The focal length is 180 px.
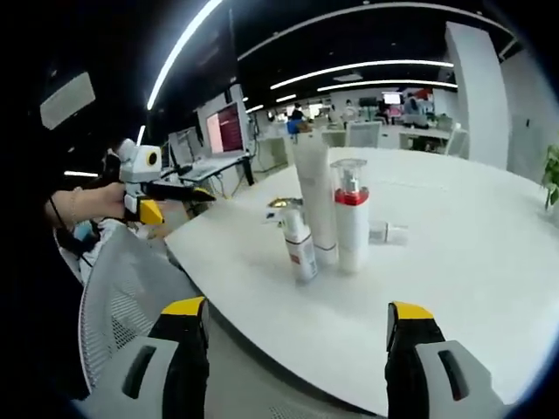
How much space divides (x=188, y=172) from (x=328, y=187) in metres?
0.812

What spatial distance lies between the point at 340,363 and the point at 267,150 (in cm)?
401.5

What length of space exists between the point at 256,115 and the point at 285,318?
613.9 centimetres

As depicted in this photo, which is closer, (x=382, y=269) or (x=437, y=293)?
(x=437, y=293)

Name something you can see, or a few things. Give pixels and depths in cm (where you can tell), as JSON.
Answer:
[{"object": "table", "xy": [489, 262]}, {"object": "mesh chair", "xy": [122, 297]}, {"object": "tall tube", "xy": [313, 196], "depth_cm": 25.0}]

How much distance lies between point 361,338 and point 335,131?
8.680ft

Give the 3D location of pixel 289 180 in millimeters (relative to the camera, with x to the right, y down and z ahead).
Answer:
(-6, -153, 730)

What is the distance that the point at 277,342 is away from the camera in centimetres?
19.2

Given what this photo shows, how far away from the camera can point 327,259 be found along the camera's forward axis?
294 mm

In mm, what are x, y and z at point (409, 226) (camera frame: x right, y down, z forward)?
(247, 17, 329)

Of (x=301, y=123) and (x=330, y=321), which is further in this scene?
(x=301, y=123)

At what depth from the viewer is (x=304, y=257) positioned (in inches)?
9.52

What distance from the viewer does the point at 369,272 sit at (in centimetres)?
26.0

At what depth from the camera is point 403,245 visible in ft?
0.948

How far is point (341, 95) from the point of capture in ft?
15.669

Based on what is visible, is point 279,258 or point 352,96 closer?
point 279,258

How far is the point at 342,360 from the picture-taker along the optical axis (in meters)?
0.155

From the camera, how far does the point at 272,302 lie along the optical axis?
250 millimetres
